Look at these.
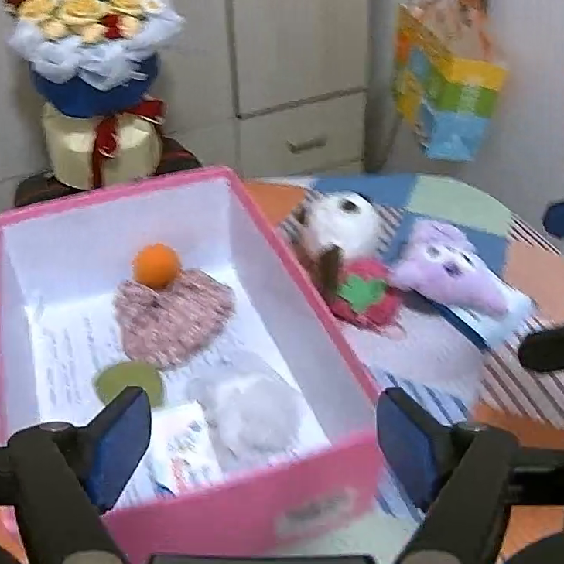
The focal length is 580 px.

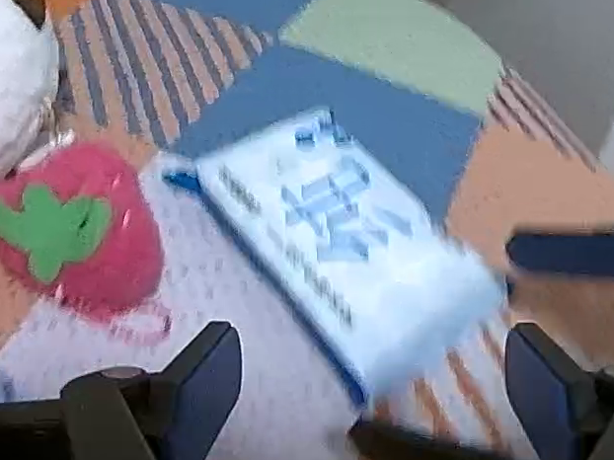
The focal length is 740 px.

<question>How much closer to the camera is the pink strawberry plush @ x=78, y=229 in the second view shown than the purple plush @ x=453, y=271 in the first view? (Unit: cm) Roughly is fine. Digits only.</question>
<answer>23</answer>
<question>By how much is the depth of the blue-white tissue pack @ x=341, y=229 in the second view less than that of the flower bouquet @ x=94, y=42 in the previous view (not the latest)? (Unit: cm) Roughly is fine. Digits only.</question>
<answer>46</answer>
